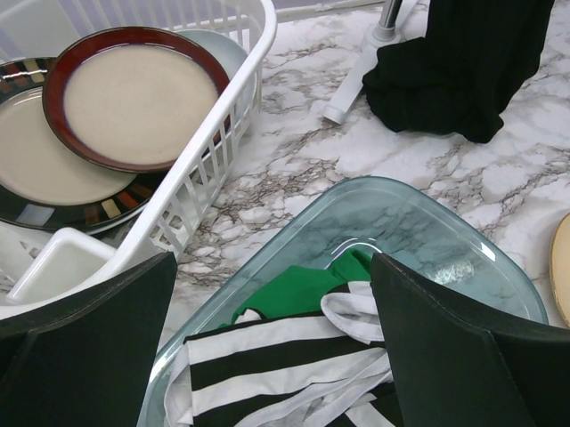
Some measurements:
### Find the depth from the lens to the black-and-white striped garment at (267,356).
28.2 cm

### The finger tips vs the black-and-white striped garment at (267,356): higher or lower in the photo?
higher

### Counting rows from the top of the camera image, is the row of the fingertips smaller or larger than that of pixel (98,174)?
larger

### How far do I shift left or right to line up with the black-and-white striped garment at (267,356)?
1.0 cm to the left

